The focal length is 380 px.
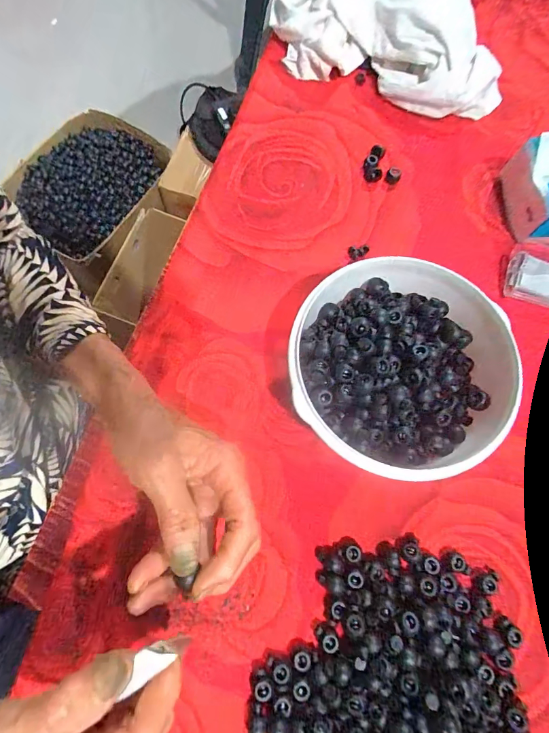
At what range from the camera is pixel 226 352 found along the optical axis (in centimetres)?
34.1

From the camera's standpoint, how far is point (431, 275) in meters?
0.292

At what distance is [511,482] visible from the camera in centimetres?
31.3

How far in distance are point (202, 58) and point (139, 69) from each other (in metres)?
0.330

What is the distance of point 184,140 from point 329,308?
25.37 inches

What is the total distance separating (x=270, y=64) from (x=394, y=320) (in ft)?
1.170

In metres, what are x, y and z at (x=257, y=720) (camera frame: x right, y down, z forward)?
(-0.011, 0.238, 0.255)

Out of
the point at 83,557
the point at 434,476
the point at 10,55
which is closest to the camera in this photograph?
the point at 434,476

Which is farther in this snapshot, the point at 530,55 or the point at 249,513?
the point at 530,55

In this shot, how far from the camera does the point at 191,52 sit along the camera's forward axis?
4.411 feet

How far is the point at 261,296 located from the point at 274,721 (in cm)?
32.2

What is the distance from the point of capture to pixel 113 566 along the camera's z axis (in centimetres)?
28.8

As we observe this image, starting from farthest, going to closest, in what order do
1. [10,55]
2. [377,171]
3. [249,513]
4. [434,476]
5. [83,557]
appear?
[10,55] → [377,171] → [83,557] → [434,476] → [249,513]

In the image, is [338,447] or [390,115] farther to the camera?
[390,115]

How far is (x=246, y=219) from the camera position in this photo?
383 millimetres

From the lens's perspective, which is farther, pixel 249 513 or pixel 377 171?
pixel 377 171

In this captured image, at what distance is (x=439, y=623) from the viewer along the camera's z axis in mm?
264

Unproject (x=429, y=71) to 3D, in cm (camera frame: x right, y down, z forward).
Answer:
(16.1, -30.5, 39.2)

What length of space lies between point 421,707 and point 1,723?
9.50 inches

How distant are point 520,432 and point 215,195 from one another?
0.359m

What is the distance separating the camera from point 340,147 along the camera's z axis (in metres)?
0.410

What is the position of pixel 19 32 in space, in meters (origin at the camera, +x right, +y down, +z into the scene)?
(-0.978, -1.280, 1.452)

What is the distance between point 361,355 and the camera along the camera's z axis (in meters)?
0.283
